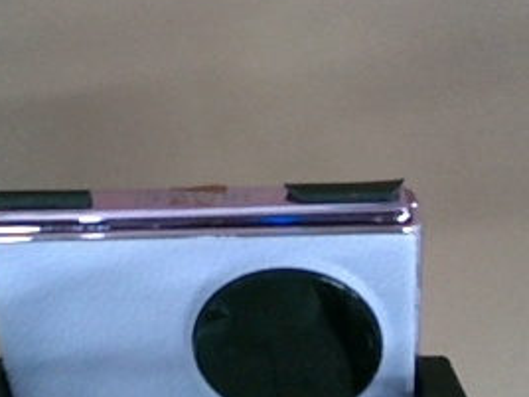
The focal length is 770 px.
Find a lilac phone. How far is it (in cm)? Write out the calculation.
Pixel: (202, 338)
Edge pixels: (6, 369), (413, 369)
Apparent size = 413 - 6 = 407 px
Actual size ≈ 7.1 cm
Depth = focal length × actual size / apparent size = 770 × 7.1 / 407 = 13.4 cm
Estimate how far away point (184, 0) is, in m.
0.237
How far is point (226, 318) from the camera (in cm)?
12.5
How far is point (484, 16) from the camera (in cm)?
24.7
